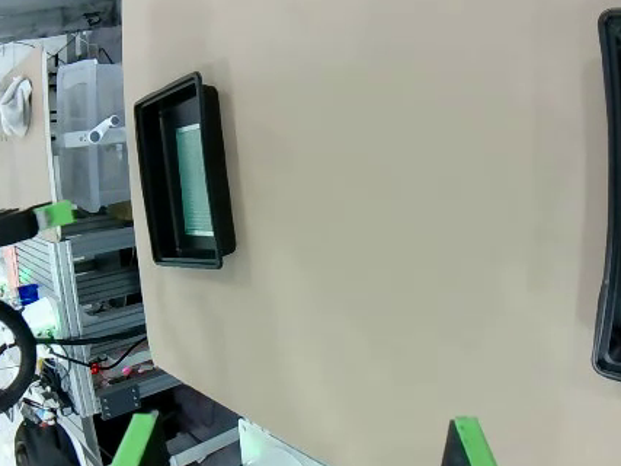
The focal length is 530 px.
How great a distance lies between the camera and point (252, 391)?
0.53m

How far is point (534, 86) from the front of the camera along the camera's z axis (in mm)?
281

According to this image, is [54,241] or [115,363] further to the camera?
[115,363]

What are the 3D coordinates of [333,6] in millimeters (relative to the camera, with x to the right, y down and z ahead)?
(19, -176, 378)

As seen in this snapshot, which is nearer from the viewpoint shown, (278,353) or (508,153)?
(508,153)

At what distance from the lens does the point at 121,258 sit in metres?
2.25

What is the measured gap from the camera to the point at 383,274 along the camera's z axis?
385 millimetres

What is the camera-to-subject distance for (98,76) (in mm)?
1658

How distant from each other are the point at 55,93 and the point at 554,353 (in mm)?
1991

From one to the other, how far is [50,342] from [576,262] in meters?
1.55

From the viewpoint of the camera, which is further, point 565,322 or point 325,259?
point 325,259

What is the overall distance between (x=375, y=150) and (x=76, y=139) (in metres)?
1.36

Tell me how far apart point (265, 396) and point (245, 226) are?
0.581ft

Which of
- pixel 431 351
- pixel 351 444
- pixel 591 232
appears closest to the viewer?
pixel 591 232

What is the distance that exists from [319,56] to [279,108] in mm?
63

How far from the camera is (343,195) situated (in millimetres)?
402

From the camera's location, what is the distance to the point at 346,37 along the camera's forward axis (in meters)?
0.38

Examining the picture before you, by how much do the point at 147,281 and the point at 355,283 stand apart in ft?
1.22

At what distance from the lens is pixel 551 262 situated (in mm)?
290

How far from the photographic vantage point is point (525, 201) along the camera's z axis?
29.7 centimetres

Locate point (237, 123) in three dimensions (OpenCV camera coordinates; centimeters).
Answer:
(-6.8, -10.4, 48.2)

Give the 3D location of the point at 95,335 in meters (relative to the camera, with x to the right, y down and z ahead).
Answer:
(-0.697, 0.323, 1.562)

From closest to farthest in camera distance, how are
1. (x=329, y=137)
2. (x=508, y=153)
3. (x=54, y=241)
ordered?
(x=508, y=153) → (x=329, y=137) → (x=54, y=241)
